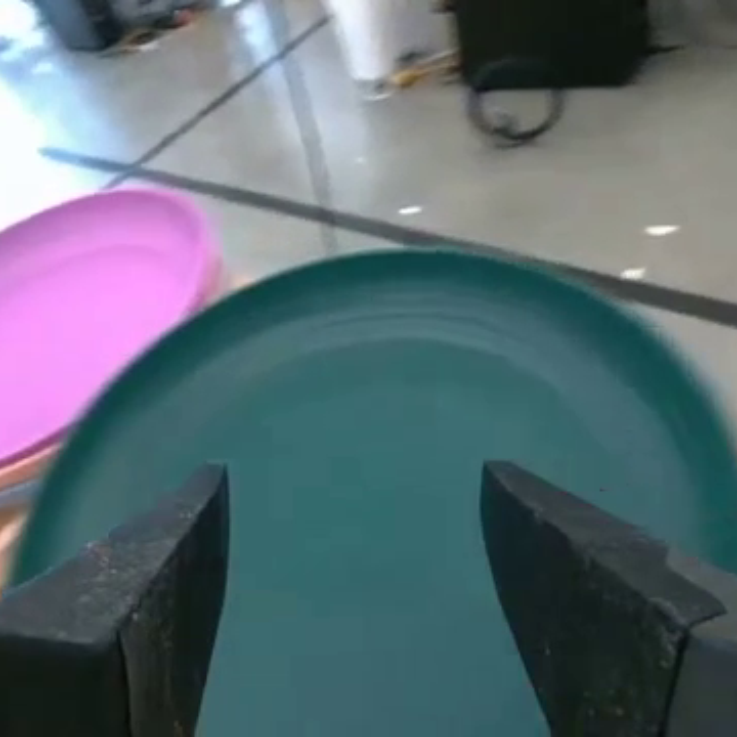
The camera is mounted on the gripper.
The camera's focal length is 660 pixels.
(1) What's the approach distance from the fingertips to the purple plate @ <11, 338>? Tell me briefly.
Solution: 23.6 centimetres or so.
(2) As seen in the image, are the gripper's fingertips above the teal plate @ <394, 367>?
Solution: No.
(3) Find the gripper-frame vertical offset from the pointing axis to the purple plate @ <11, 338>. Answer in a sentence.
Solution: It's 4.9 centimetres down.
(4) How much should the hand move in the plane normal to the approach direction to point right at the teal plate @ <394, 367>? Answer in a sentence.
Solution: Move 2.3 centimetres right and 2.8 centimetres down.
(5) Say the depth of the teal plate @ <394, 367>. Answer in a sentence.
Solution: That's 24.2 centimetres.
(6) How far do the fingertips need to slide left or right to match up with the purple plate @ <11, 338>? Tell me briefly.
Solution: Approximately 16.4 centimetres left.
